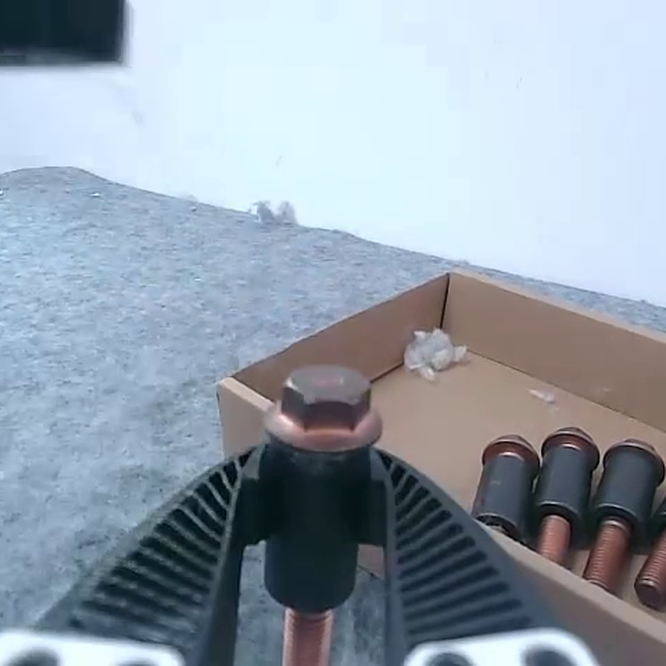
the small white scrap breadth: 0.9 in
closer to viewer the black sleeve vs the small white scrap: The black sleeve
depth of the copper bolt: 4.4 in
